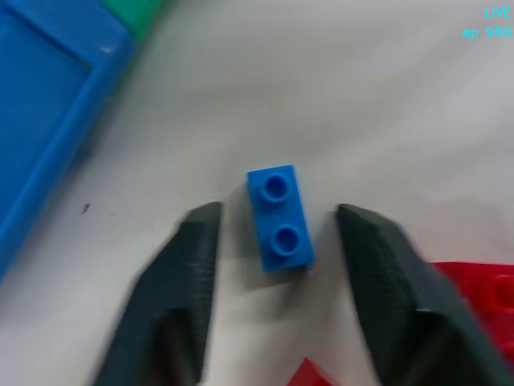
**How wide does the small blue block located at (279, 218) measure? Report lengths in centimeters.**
Approximately 1.5 centimetres

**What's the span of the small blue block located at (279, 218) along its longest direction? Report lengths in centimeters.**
Approximately 3.2 centimetres

